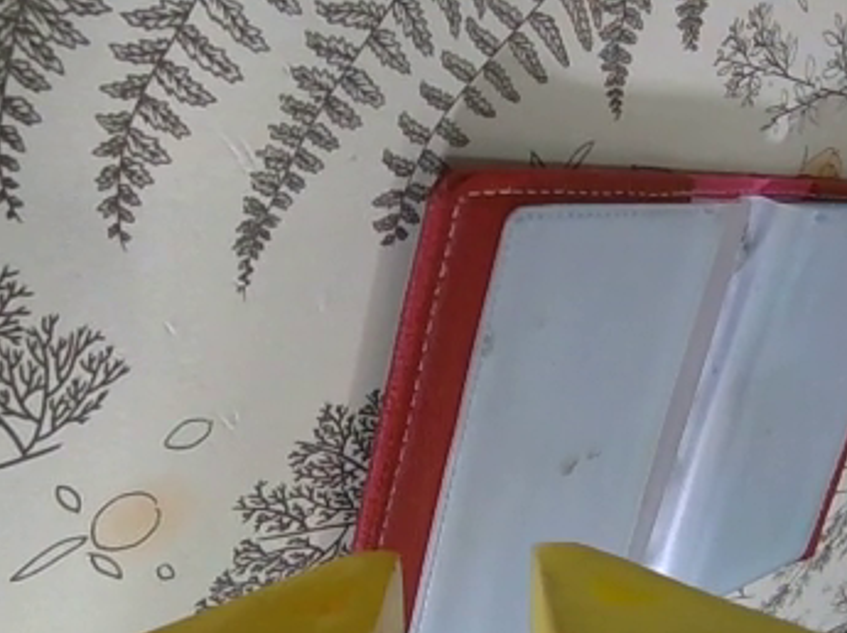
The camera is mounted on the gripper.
**is the gripper right of the wallet seen at (x=646, y=354)**
No

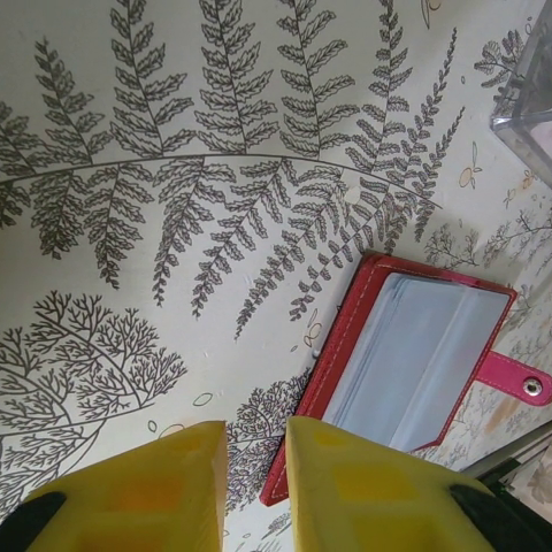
**is the gripper right of the card holder seen at (x=401, y=304)**
No

